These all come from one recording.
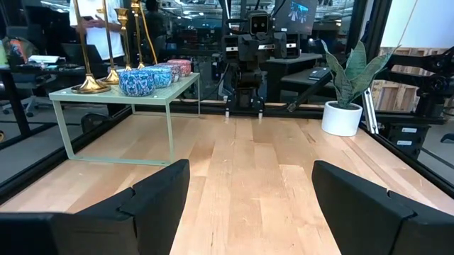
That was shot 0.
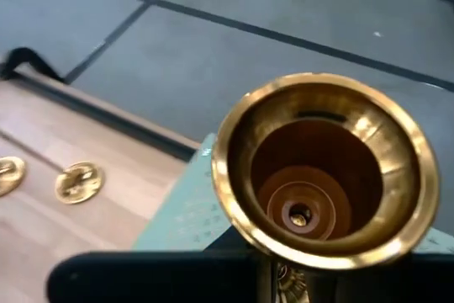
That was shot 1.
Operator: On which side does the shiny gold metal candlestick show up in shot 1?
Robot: Right
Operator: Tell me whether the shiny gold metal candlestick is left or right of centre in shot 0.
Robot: Left
